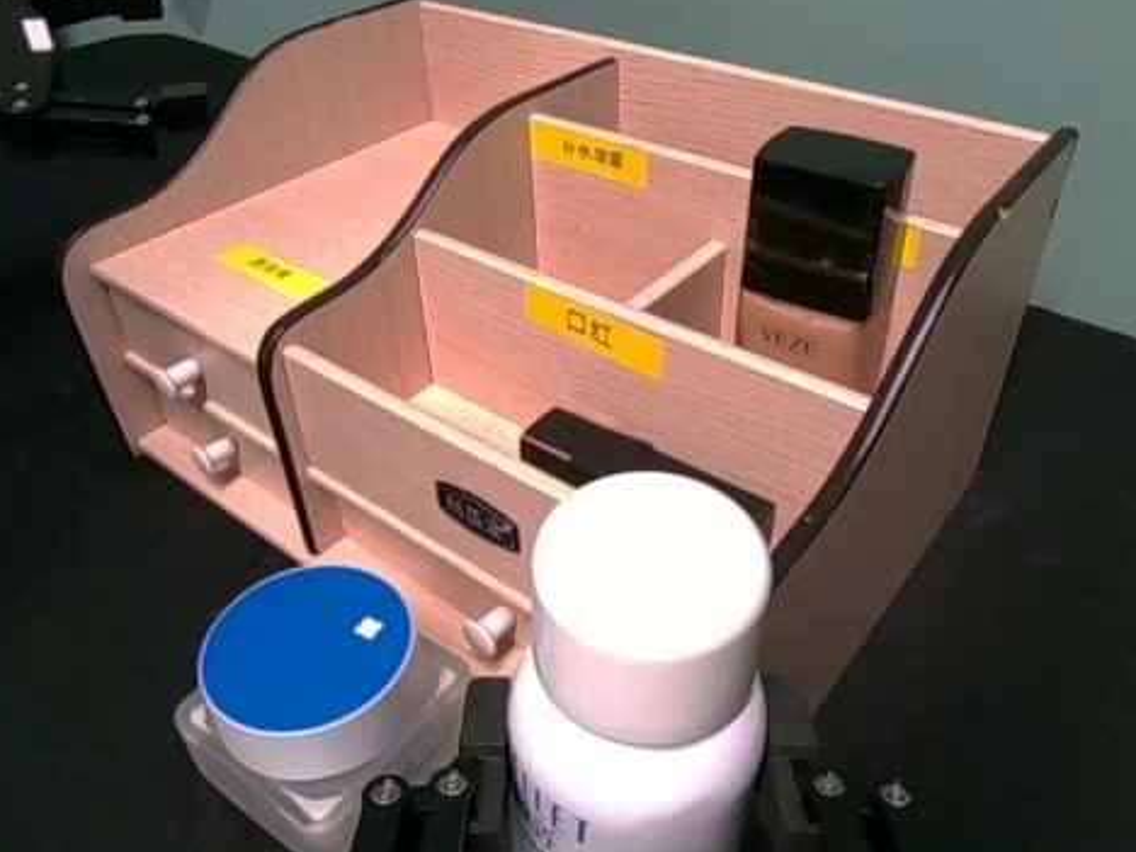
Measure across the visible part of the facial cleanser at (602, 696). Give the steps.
True span ≈ 3.8 cm
Endpoints: (511, 693), (764, 702)
Span in the image = √((764 - 511)² + (702 - 693)²) = 253 px
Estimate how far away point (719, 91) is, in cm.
34.0
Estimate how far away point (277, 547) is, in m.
0.339
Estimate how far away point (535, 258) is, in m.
0.362
